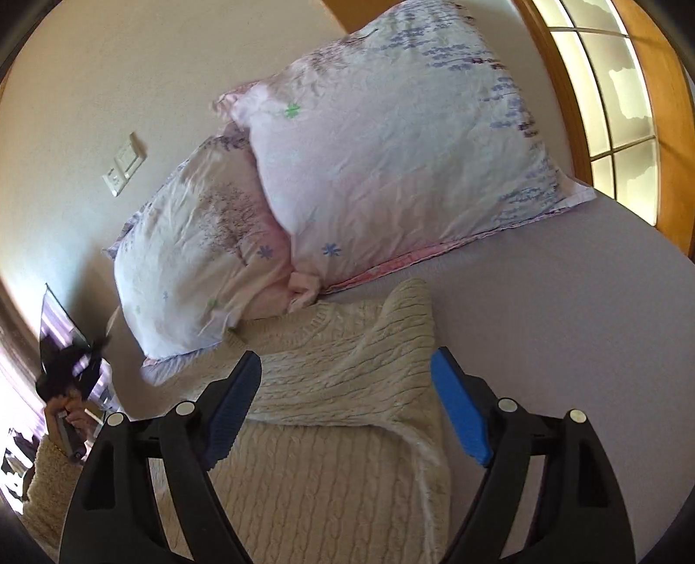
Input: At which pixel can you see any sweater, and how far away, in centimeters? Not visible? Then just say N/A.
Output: (330, 434), 20.9cm
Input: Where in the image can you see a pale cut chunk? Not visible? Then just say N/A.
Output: N/A
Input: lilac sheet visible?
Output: Yes
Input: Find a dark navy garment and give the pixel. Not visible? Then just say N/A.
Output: N/A
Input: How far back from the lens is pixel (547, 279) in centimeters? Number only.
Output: 21.1
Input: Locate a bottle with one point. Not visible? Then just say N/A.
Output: N/A
